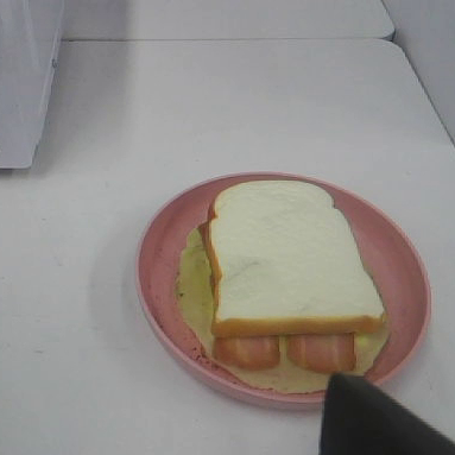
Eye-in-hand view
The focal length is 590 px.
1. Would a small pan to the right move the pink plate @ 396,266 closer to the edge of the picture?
no
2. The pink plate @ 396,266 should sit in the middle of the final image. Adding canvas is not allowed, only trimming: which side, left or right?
left
